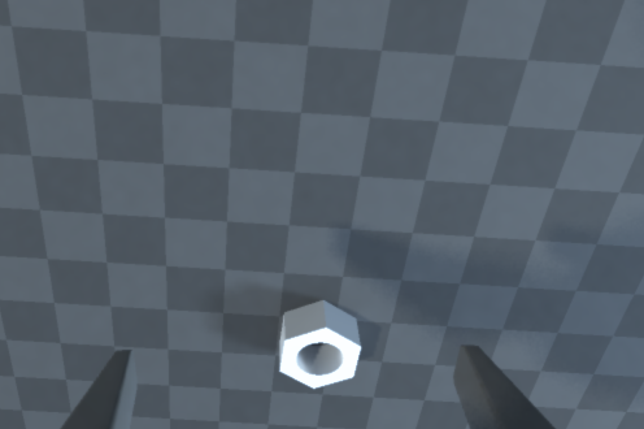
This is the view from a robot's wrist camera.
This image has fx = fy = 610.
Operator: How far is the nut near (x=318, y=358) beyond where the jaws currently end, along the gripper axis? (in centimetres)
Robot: 6.7cm
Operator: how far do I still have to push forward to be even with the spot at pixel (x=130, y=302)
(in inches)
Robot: 3.0in
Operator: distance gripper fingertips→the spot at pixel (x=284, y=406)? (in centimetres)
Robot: 12.8cm
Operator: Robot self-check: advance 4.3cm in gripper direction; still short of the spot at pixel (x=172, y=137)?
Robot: yes
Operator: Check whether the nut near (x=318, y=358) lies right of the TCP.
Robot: yes
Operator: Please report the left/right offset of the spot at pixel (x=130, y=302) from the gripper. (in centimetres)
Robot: 5.2cm to the left
